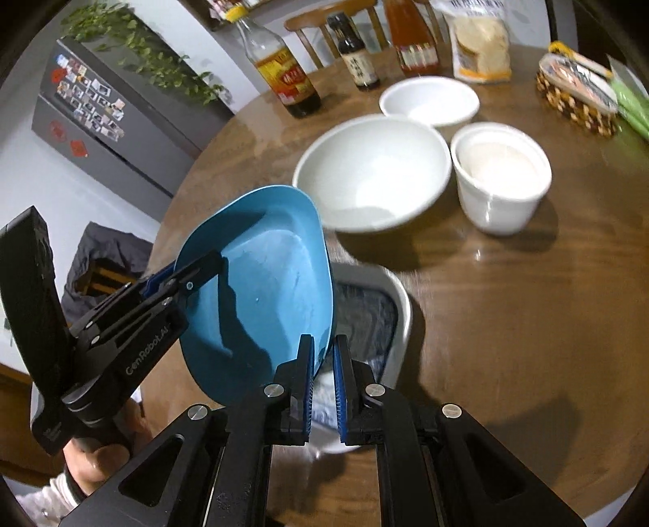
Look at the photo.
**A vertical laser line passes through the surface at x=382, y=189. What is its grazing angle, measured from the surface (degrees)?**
78 degrees

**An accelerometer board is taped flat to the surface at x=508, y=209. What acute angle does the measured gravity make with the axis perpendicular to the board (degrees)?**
82 degrees

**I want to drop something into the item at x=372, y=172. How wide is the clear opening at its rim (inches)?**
5.0in

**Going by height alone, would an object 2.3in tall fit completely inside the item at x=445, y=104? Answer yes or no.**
no

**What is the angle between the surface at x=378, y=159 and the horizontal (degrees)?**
45 degrees

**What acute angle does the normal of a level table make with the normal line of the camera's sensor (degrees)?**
36 degrees

